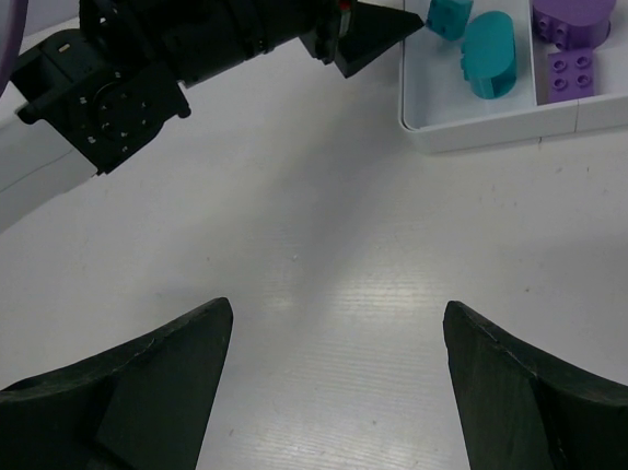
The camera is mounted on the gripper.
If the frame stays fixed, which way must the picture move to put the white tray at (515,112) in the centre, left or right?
Left
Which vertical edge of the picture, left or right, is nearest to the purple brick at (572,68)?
Right
